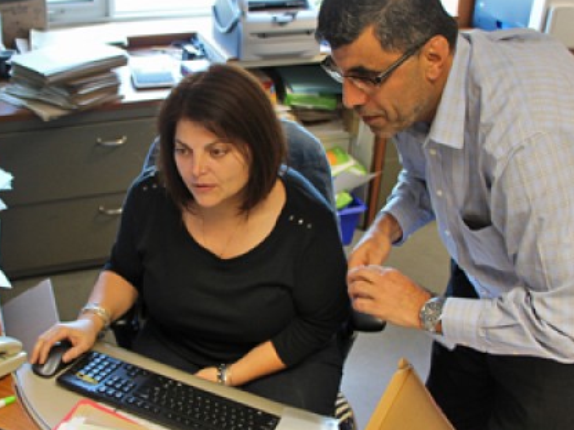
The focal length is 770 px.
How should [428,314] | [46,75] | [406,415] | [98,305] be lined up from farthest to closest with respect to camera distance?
[46,75] → [98,305] → [428,314] → [406,415]

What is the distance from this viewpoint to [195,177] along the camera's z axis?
1590 mm

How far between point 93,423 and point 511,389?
0.82m

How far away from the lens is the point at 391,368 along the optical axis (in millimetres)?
2693

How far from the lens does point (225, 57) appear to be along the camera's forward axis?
3007 mm

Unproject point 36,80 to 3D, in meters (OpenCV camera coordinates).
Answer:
(-0.87, -0.47, 2.65)

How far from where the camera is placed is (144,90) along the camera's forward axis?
285cm

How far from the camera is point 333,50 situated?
50.0 inches

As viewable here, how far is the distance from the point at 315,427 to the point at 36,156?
1804mm

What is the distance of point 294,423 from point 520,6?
247 cm

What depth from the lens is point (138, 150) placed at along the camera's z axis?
9.38 ft

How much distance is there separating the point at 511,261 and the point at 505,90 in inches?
12.2

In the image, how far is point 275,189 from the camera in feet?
5.61

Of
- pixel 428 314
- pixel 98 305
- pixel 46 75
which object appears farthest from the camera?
pixel 46 75

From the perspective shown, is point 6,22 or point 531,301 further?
point 6,22

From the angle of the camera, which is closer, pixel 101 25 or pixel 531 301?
pixel 531 301

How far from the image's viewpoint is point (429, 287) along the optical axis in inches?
123

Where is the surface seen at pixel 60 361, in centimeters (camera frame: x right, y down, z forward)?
(-43, 28, 143)

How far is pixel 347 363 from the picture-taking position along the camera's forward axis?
2.70m

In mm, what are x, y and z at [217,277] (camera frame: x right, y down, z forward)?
(-153, 138, 1689)

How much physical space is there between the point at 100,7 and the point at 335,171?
127cm

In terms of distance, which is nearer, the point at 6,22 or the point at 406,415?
the point at 406,415

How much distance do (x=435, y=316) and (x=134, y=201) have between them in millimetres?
755
